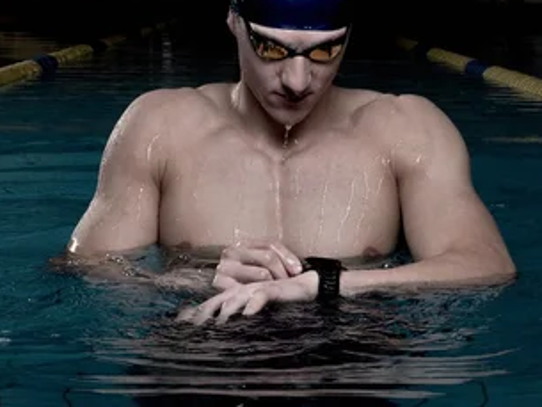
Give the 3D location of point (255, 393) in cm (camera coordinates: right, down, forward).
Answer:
(-3, 33, 246)

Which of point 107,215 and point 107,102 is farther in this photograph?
point 107,102

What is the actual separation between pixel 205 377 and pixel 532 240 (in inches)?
90.7

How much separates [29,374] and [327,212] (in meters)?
0.81

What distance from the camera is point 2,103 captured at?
31.4 ft

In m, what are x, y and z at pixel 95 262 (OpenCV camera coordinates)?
(-0.38, 0.13, 3.10)

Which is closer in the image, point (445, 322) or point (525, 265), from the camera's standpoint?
point (445, 322)

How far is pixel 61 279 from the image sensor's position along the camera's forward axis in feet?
10.5

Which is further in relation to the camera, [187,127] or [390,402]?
[187,127]

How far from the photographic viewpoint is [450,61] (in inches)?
574

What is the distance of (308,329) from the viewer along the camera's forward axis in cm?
276

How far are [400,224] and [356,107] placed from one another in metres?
0.29

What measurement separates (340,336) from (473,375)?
0.88 ft

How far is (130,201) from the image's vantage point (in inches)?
124

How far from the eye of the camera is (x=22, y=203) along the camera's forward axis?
539 centimetres

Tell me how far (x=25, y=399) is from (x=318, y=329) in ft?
1.95

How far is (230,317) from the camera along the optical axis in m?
2.76

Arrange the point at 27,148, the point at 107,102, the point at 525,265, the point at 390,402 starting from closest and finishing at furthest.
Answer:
the point at 390,402 → the point at 525,265 → the point at 27,148 → the point at 107,102

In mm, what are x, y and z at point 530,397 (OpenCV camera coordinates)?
(464, 347, 2545)

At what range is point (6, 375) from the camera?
8.82 ft

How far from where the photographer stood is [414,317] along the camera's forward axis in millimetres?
2918

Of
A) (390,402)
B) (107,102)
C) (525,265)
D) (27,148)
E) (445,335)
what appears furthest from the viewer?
(107,102)

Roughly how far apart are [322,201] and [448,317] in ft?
1.36
